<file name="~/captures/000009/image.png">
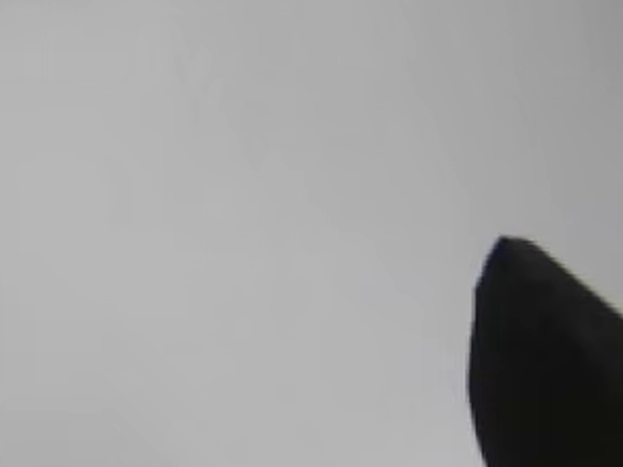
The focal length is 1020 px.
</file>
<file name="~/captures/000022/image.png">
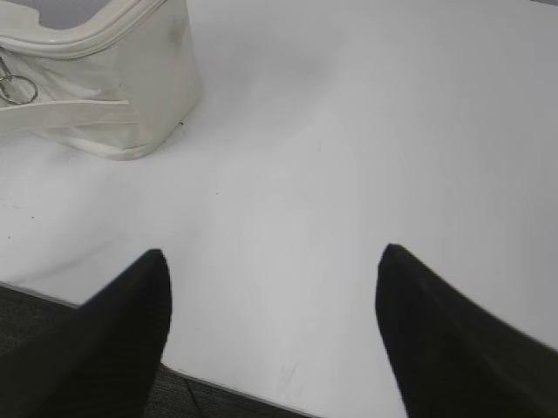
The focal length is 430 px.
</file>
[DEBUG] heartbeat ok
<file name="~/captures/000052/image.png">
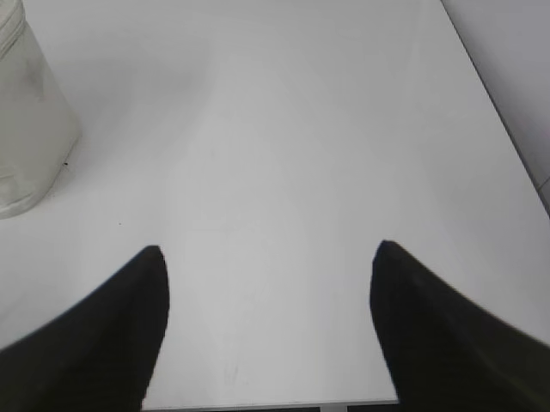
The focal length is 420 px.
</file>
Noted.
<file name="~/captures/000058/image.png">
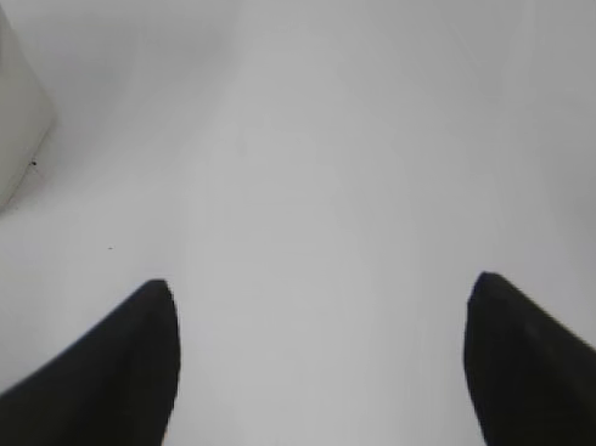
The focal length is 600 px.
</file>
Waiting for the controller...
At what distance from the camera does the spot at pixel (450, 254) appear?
Approximately 349 mm

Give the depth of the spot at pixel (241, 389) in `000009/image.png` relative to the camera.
Approximately 302 mm

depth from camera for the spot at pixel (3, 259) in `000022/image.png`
Approximately 308 mm

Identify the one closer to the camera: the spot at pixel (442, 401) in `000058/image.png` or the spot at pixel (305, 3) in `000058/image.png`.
The spot at pixel (442, 401) in `000058/image.png`

